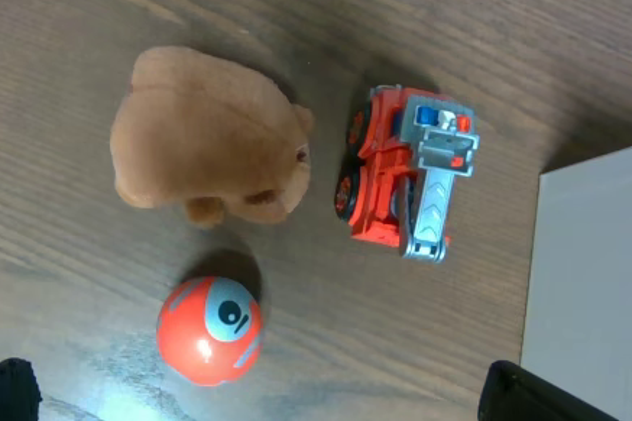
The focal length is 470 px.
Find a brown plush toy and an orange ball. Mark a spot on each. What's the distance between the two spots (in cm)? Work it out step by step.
Brown plush toy: pixel (211, 130), depth ≈ 21.4 cm
Orange ball: pixel (208, 329), depth ≈ 23.5 cm
Difference in the image plane ≈ 9.5 cm
Depth difference = 23.5 - 21.4 = 2.1 cm
Straight-line distance = √(difference in the image plane² + depth difference²) = √(9.5² + 2.1²) = 9.7 cm
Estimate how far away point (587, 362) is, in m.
0.24
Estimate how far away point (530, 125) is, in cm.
32.1
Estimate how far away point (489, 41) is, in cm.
32.6
